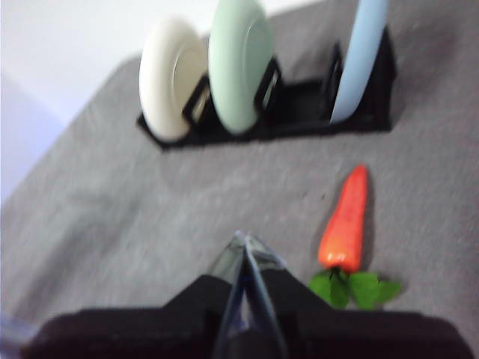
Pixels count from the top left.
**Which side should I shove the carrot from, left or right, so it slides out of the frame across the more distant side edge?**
Right.

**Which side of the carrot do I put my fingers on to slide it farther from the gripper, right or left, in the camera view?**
Left.

